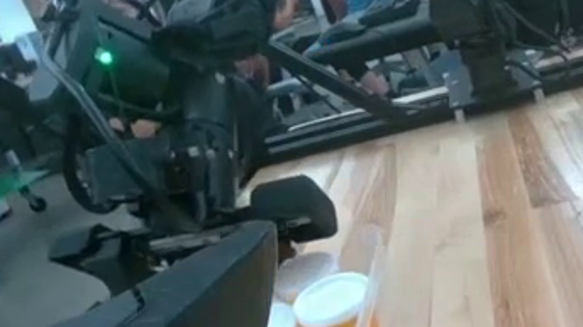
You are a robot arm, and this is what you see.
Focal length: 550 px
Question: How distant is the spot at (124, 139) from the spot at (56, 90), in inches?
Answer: Straight line: 1.9 in.

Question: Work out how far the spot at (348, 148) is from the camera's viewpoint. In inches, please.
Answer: I'd estimate 31.0 in.

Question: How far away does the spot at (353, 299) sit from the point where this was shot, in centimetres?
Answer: Somewhere near 30.3 cm.

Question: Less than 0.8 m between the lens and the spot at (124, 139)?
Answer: Yes

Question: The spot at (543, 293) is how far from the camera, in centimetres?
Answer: About 35.1 cm.

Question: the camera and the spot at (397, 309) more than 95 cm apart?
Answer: No

